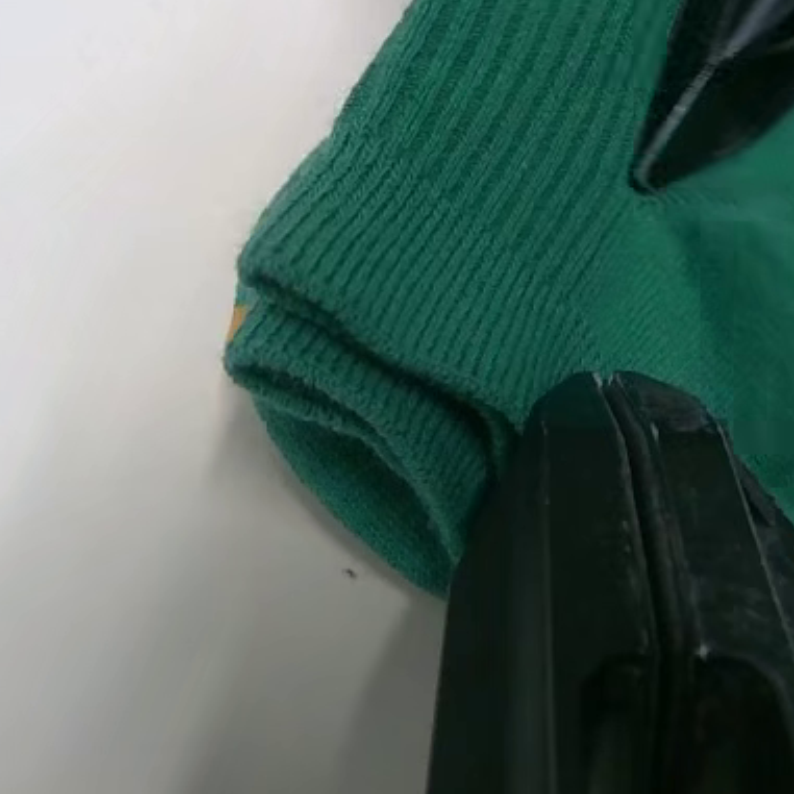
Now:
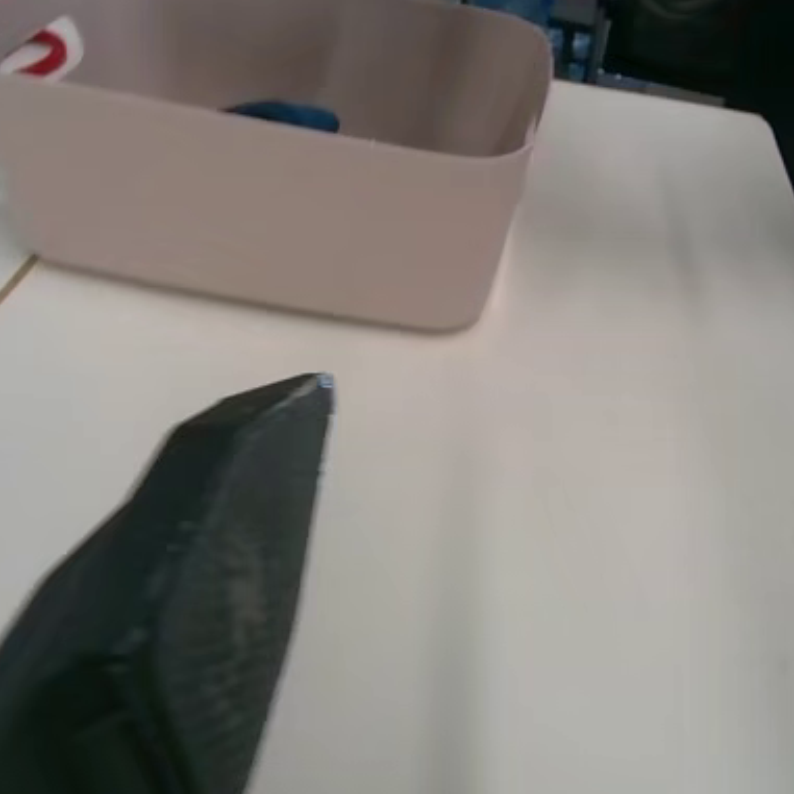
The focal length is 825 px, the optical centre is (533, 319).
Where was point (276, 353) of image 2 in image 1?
out of view
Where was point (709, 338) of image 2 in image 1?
out of view
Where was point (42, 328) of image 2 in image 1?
out of view
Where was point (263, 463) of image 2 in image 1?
on the gripper
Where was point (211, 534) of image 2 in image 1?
on the gripper
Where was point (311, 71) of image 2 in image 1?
out of view
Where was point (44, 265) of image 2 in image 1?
out of view
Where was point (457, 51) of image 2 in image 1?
out of view
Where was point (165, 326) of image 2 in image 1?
out of view
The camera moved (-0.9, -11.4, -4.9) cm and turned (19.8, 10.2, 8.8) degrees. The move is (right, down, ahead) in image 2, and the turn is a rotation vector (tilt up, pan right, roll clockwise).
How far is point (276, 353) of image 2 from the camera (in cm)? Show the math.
Match in image 1: out of view, so can't triangulate
Depth ≈ 35.1 cm
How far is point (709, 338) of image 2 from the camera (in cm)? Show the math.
Match in image 1: out of view, so can't triangulate
Depth ≈ 39.8 cm
